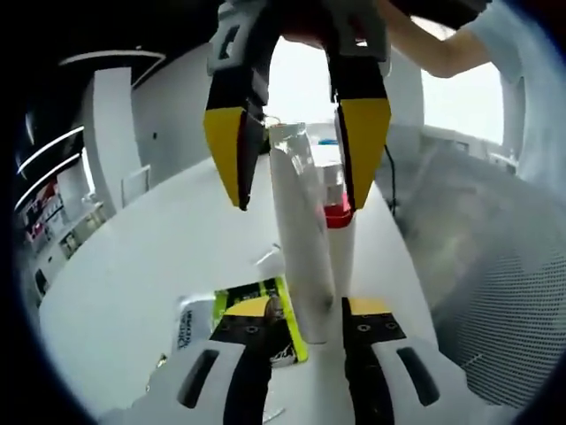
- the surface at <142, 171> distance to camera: 88.0cm.
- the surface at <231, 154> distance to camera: 7.4cm.
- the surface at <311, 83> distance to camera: 182.0cm.
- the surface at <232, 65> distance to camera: 6.0cm.
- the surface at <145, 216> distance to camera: 49.8cm.
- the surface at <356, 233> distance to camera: 31.2cm.
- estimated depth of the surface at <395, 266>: 23.2cm.
